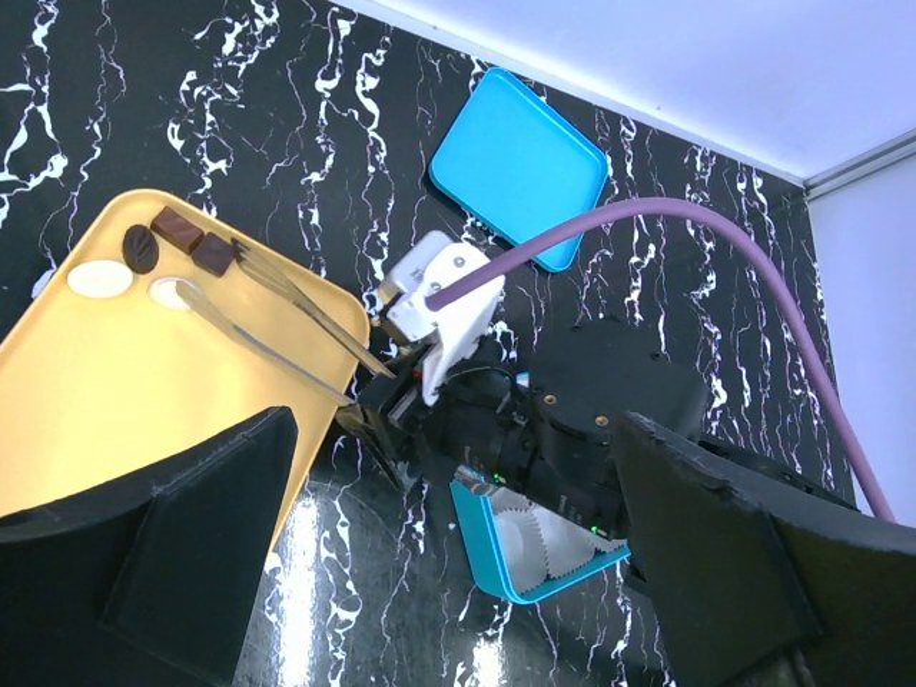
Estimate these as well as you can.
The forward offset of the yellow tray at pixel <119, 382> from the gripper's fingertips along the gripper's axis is 15.6 cm.
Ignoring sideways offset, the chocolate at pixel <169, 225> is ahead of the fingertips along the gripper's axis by 26.3 cm.
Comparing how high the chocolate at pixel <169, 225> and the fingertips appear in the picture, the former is higher.
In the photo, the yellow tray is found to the left of the gripper.
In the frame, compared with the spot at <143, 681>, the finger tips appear higher.
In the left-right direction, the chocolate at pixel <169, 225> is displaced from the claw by 22.2 cm left.
